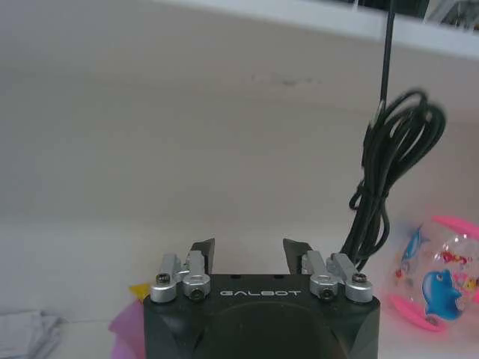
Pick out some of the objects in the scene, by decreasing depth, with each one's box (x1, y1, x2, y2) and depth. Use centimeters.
white cloth: [0, 311, 60, 359], 33.1 cm
purple plastic object: [109, 301, 145, 359], 30.3 cm
coiled black cable: [341, 90, 446, 270], 16.5 cm

